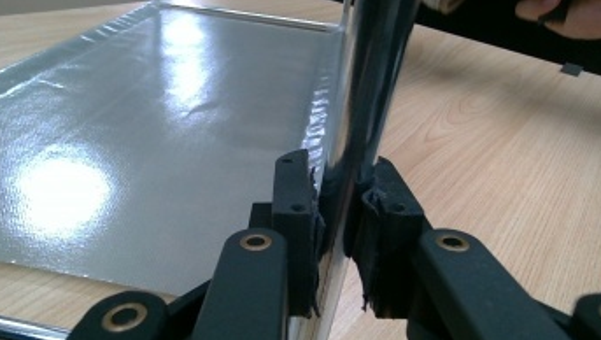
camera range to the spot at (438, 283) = 6.6 cm
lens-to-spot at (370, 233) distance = 8.4 cm
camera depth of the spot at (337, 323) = 15.8 cm
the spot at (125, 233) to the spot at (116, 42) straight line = 29.0 cm
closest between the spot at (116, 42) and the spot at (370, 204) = The spot at (370, 204)
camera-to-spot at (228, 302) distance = 5.8 cm
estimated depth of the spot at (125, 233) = 18.5 cm
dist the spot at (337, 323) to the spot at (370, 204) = 9.3 cm
